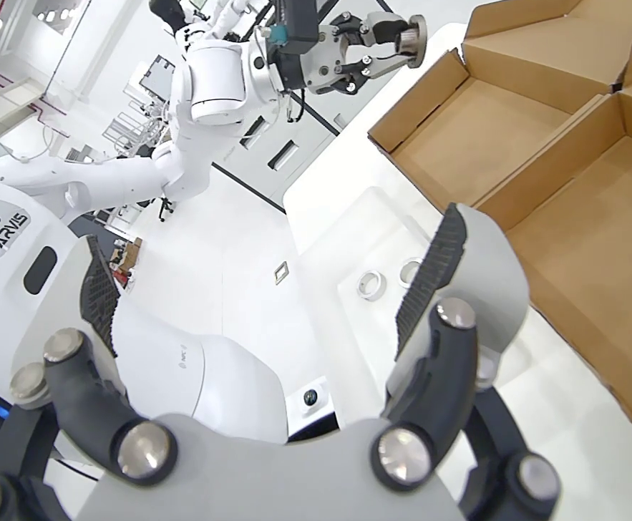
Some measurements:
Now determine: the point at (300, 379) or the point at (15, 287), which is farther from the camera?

The point at (300, 379)

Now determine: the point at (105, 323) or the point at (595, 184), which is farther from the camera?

The point at (595, 184)

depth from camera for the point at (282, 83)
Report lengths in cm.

40 cm

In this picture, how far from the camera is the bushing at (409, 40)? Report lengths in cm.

35 cm

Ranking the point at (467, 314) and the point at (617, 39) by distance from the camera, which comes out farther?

The point at (617, 39)

